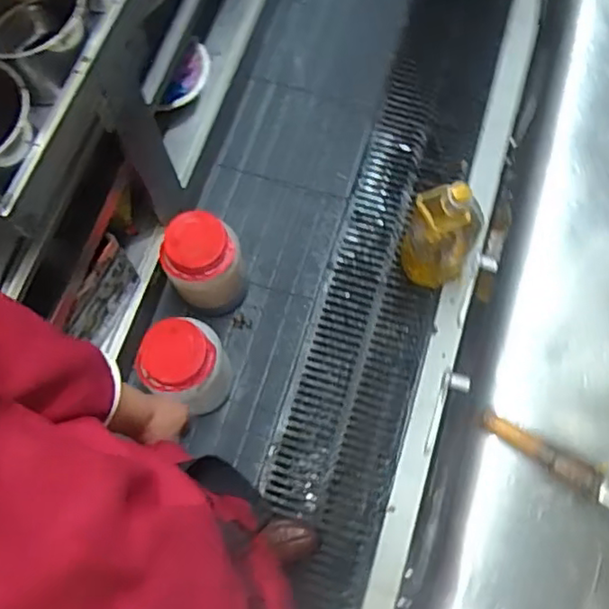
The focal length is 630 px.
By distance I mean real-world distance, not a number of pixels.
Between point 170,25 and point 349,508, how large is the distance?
1165 millimetres

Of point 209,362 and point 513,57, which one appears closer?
point 209,362

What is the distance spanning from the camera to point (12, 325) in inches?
17.07

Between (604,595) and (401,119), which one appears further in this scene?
(401,119)

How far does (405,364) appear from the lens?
1.56m

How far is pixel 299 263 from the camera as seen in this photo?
1.64 metres

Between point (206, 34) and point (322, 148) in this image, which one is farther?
point (322, 148)

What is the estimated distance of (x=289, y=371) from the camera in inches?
61.59

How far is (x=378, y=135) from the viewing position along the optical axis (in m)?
1.85

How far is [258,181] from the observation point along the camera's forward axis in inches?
69.71

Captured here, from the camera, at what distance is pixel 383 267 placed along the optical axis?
1652 mm

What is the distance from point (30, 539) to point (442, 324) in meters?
1.39

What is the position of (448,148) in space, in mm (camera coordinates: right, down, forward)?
(414, -451, 1828)

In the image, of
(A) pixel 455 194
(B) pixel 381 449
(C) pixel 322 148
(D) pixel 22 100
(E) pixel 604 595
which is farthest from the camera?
(C) pixel 322 148

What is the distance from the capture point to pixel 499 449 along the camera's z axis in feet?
2.31

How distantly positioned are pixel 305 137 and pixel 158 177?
58.8 cm

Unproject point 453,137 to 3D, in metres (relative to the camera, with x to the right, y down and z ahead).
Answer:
(0.439, -0.492, 1.865)

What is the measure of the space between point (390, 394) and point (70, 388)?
1.13 m

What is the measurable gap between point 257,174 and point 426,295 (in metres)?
0.58

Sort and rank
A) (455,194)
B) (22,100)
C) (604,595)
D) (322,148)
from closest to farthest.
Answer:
(604,595)
(22,100)
(455,194)
(322,148)

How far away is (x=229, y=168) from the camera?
5.854ft

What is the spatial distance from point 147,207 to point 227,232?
19.0cm

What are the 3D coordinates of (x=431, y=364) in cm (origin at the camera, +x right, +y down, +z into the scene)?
(31.4, 14.9, 157.5)
